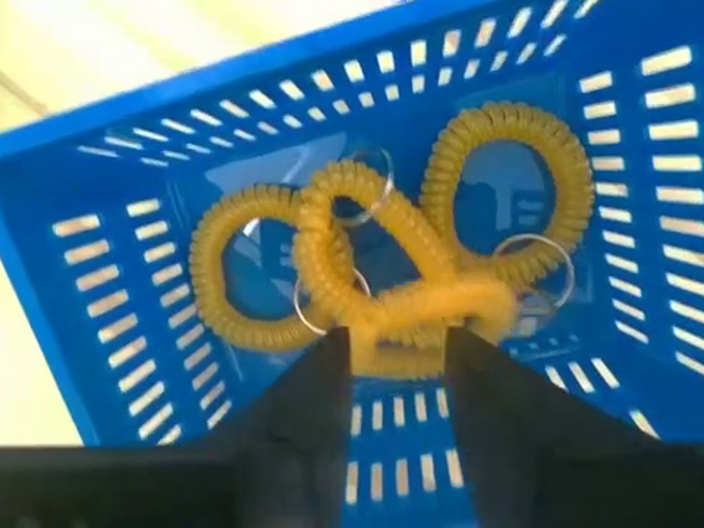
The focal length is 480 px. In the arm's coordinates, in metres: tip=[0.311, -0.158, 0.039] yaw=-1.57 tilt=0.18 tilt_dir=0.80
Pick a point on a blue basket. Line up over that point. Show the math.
Blue basket: at (97, 184)
Where the gripper would land: (404, 309)
Error right in the image ≈ -0.079 m
Error up in the image ≈ 0.035 m
Image right, in the arm's axes = (cos(yaw), sin(yaw)) = (cos(-1.57), sin(-1.57)) = (0.001, -1.000)
Image up, in the arm's axes = (-sin(yaw), cos(yaw)) = (1.000, 0.001)
Move = error right * image right + error up * image up = -0.079 * (0.001, -1.000) + 0.035 * (1.000, 0.001) = (0.035, 0.079) m
Target = tip + move = (0.311, -0.158) + (0.035, 0.079) = (0.346, -0.079) m
Distance to move = sqrt(0.035^2 + 0.079^2) = 0.086 m
Lined up before moving (within 0.02 m)? 0.086 >= 0.02, so no
